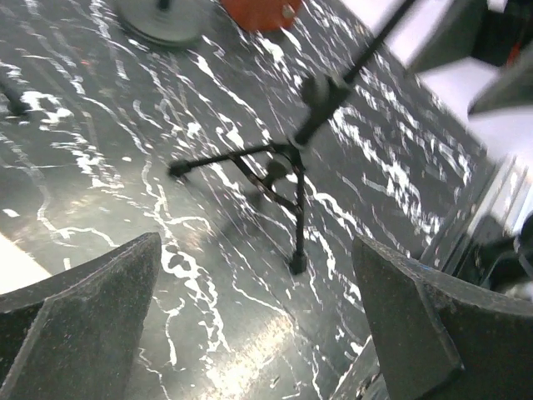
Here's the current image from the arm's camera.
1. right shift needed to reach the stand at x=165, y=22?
Nope.
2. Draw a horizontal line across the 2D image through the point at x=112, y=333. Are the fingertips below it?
Nope.
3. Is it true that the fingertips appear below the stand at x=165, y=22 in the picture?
Yep.
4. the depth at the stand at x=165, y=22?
About 38.9 centimetres.
